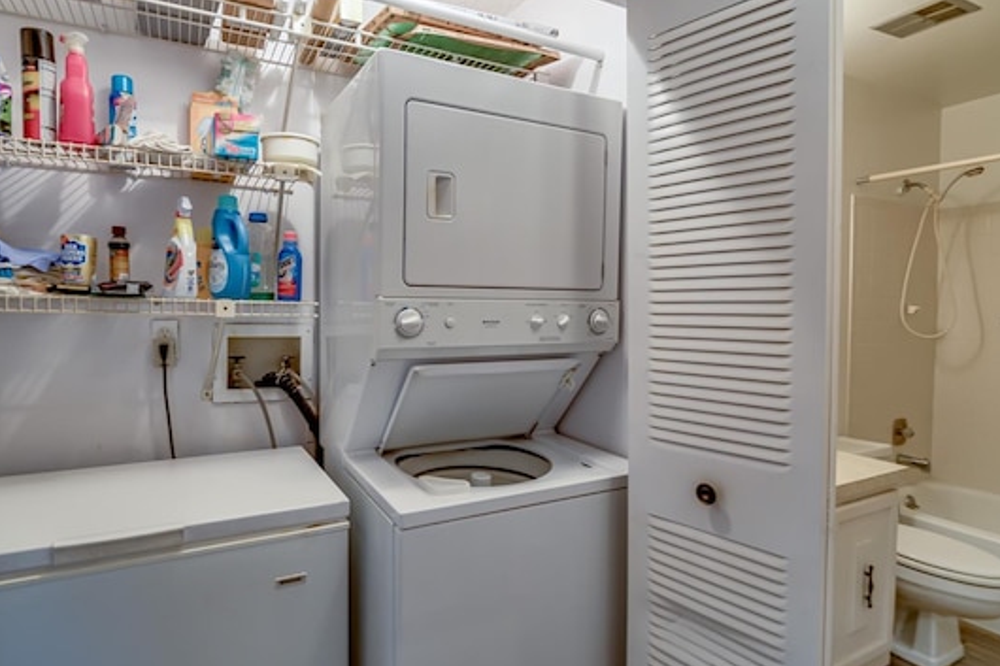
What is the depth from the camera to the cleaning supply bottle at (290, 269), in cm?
206.2
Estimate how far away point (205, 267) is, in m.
2.05
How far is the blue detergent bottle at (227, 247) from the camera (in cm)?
193.2
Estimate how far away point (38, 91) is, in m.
1.69
